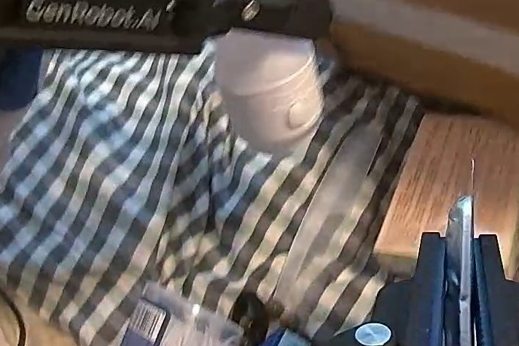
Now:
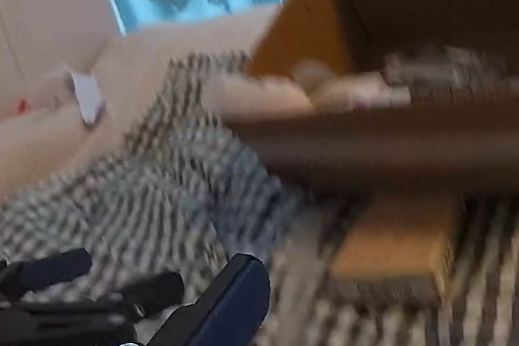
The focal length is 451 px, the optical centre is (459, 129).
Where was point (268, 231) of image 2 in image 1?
hidden
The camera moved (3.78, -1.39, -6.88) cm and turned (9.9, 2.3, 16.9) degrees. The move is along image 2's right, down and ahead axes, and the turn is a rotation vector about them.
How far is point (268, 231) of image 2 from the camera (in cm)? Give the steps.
In image 1: hidden, so can't triangulate
Depth ~ 37.0 cm
